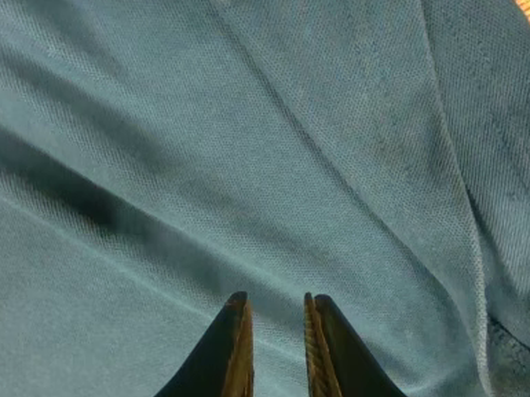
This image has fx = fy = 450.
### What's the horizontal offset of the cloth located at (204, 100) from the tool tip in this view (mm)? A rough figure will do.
left by 31

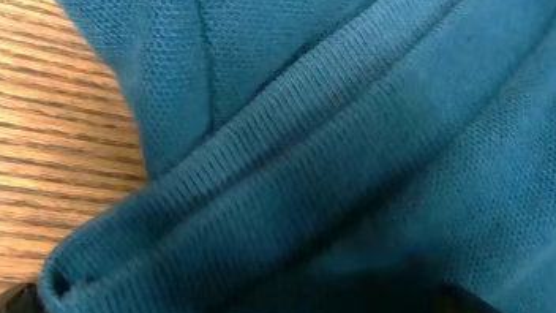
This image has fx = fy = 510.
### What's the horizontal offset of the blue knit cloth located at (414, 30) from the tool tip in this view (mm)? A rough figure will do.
right by 36

